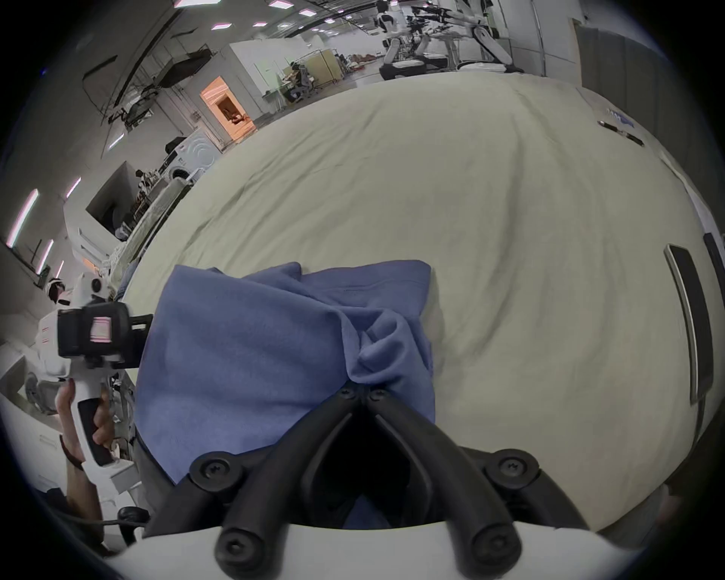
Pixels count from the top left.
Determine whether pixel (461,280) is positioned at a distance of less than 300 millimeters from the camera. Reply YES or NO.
YES
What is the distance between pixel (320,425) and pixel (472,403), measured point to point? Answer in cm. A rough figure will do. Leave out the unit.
7
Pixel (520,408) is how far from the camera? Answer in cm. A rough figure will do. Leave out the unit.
8
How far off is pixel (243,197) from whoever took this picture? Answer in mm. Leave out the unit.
310
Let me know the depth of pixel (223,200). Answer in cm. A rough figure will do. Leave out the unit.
35
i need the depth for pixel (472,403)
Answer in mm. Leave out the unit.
87
